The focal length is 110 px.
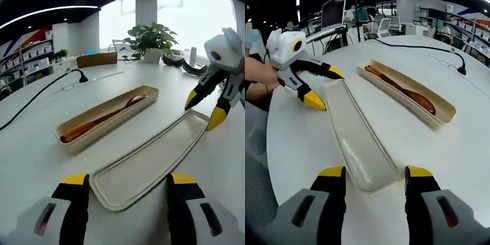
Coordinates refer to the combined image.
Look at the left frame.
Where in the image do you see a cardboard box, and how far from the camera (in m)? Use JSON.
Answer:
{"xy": [96, 58], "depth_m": 0.725}

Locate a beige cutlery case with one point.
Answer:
[108, 119]

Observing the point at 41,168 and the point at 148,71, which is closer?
the point at 41,168

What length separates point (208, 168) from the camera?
115mm

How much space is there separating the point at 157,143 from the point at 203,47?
8.155 feet

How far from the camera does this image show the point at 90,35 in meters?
3.669

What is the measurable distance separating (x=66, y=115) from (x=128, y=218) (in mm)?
227

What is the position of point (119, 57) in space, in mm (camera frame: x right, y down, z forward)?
(-34, -495, 766)

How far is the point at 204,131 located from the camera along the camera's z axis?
17.2 centimetres

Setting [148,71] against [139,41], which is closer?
[148,71]

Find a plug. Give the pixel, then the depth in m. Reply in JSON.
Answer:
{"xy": [83, 79], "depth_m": 0.408}

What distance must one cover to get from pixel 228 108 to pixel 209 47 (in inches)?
4.49

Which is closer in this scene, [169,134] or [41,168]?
[41,168]

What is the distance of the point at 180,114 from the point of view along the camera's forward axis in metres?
0.217

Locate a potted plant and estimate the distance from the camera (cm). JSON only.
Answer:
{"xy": [150, 38], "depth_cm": 67.0}

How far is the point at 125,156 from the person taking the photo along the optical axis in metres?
0.145

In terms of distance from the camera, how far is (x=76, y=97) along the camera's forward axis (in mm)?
304

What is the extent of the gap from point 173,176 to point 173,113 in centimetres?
15.7

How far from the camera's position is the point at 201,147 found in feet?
0.475

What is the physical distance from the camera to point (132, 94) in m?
0.257

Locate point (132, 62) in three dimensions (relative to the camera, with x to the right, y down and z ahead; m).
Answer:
(0.069, -0.449, 0.770)
